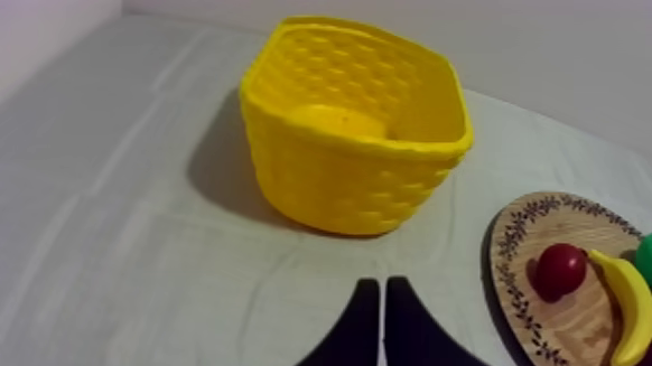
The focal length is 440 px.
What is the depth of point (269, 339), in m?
0.29
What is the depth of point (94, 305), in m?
0.27
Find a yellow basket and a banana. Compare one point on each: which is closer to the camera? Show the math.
Yellow basket: at (366, 162), depth ≈ 31.4 cm
Banana: at (625, 281), depth ≈ 40.7 cm
Compare the depths: 31.4 < 40.7
Answer: yellow basket
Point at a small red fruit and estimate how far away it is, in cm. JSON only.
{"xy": [560, 269], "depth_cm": 38.3}
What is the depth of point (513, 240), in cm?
43.5
